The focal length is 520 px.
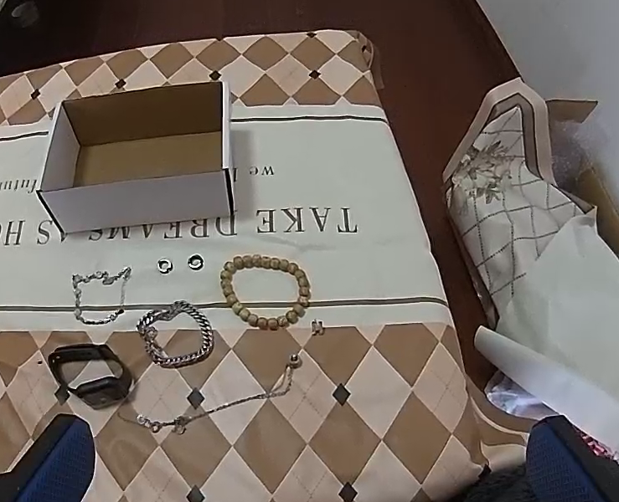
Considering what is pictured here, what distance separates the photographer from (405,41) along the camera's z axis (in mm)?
1362

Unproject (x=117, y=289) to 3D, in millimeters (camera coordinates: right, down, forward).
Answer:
(-177, 35, 455)

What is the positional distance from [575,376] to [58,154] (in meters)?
0.72

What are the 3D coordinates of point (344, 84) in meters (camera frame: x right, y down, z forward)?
(0.042, -0.202, 0.603)

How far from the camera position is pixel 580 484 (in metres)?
0.08

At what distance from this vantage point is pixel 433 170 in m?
1.13

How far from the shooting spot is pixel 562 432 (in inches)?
3.60

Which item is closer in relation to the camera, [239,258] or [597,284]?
[239,258]

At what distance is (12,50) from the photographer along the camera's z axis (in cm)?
130.3

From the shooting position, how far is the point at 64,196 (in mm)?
434

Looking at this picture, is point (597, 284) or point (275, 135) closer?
point (275, 135)

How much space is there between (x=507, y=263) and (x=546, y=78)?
22.35 inches

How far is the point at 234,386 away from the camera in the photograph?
0.42 meters

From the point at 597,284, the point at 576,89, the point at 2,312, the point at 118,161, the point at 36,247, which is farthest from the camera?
the point at 576,89

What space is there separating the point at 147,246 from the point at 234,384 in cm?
16.1

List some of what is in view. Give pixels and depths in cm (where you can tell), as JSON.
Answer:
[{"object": "folded cloth bag", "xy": [541, 222], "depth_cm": 82.5}, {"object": "thin silver chain", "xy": [101, 299]}, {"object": "chunky silver bracelet", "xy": [177, 335]}, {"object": "black band", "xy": [90, 374]}, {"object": "checked cloth", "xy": [315, 456], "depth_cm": 39.1}, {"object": "long thin necklace", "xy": [223, 402]}]

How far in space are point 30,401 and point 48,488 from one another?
1.239ft

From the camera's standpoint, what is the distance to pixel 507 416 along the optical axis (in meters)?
0.48
